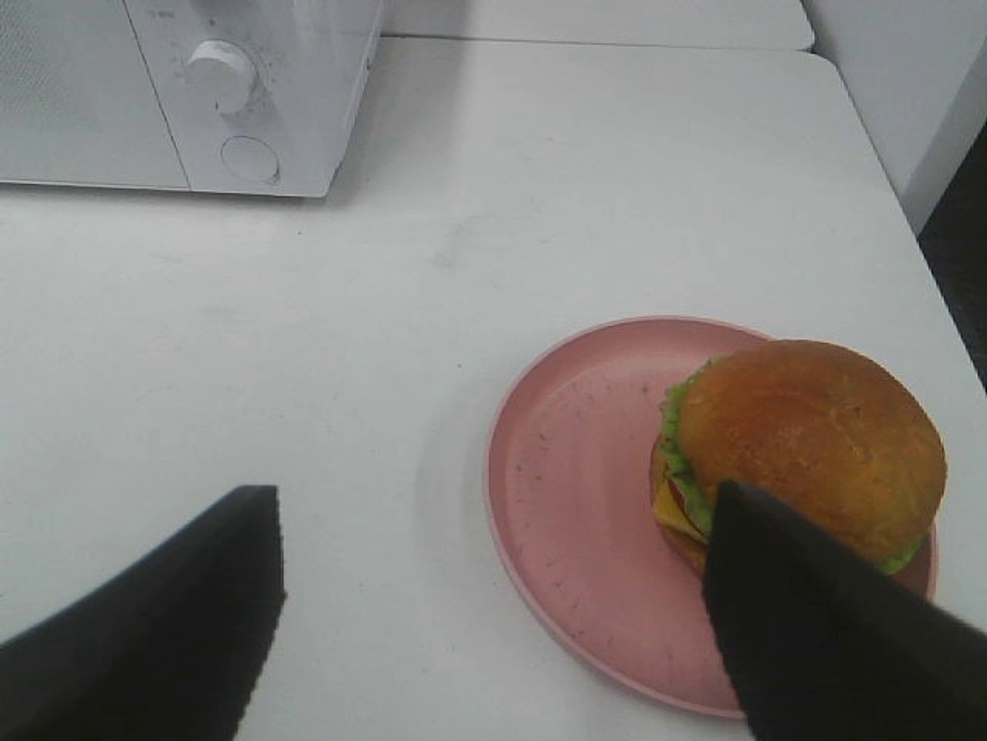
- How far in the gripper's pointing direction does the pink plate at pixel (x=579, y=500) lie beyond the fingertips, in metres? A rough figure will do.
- 0.23 m
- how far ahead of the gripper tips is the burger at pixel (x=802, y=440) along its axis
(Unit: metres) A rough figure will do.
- 0.16 m
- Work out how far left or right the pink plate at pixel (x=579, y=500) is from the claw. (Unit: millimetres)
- right 47 mm
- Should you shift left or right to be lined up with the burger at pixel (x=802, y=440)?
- right
